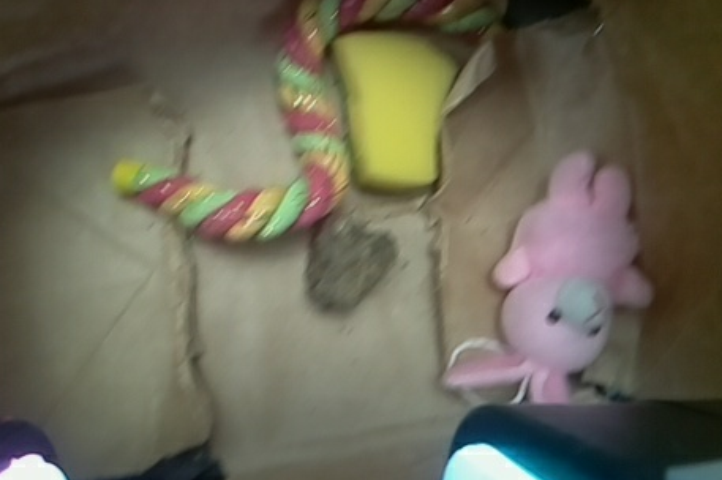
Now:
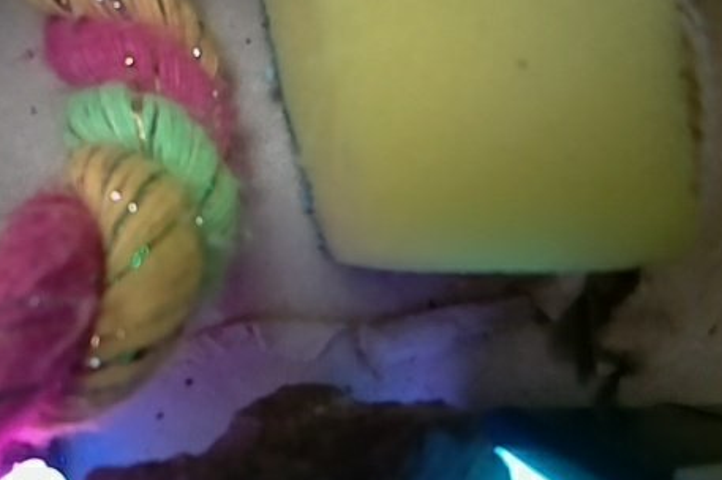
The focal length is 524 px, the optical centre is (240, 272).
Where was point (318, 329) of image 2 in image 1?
[351, 209]
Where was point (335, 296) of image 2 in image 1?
[356, 199]
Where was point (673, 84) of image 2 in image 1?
[433, 148]
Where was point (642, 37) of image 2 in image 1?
[427, 138]
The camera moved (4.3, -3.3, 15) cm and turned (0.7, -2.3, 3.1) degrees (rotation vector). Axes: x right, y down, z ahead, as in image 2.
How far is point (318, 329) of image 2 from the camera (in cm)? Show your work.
Same point in image 1: (351, 209)
Lens distortion: small
Corrected for the turn = (351, 209) rotated by (-0.7, 2.3, -3.1) degrees = (370, 208)
Disparity in y = 208 - 329 = -121 px
Pixels from centre = 208 - 272 = -64 px
Depth = (focal length * move down - pixels from centre * move ahead) / disparity = (524 * (-3.3) - (-64) * 15) / (-121) = (-1729.2 - (-960)) / (-121) = -769.2 / (-121) = 6.4 cm
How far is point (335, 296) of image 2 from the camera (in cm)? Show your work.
Same point in image 1: (356, 199)
Lens distortion: small
Corrected for the turn = (356, 199) rotated by (-0.7, 2.3, -3.1) degrees = (374, 198)
Disparity in y = 198 - 296 = -98 px
Pixels from centre = 198 - 272 = -74 px
Depth = (focal length * move down - pixels from centre * move ahead) / disparity = (524 * (-3.3) - (-74) * 15) / (-98) = (-1729.2 - (-1110)) / (-98) = -619.2 / (-98) = 6.3 cm
